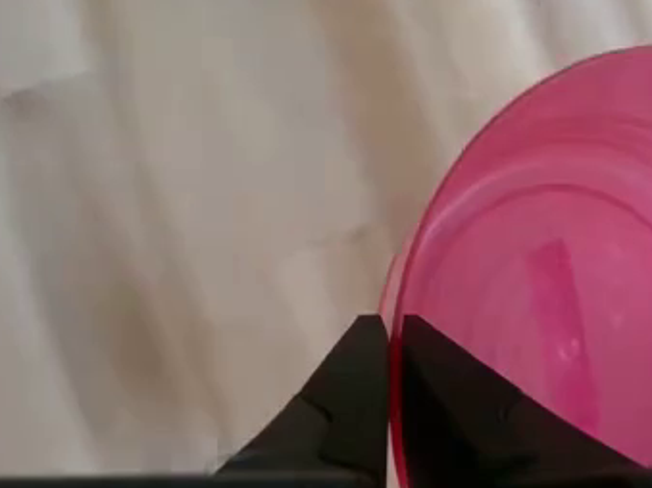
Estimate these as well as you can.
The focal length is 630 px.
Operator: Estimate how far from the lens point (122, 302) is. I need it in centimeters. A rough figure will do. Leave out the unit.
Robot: 24
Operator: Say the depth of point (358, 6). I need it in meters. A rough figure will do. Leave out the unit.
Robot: 0.26
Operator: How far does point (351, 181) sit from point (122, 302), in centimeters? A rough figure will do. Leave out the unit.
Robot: 10
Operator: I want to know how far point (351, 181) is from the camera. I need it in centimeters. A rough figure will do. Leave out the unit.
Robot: 25
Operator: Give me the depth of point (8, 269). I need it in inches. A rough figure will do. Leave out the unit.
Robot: 9
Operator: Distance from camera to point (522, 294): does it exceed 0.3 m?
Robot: nope
